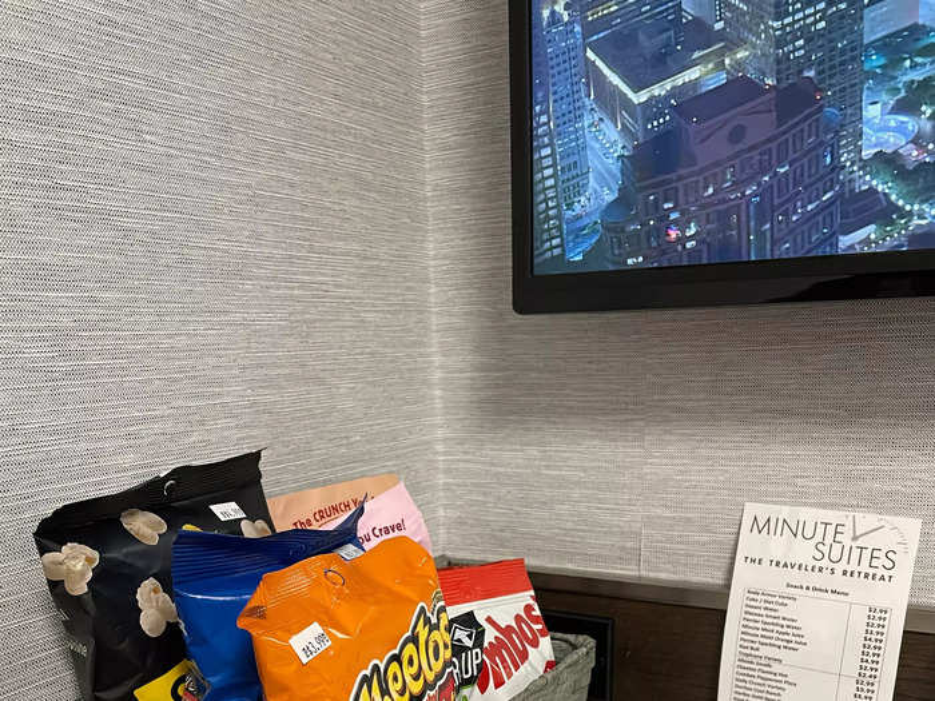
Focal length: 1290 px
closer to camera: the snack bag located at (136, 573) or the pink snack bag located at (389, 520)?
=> The snack bag.
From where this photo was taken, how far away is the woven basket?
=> 37.6 inches.
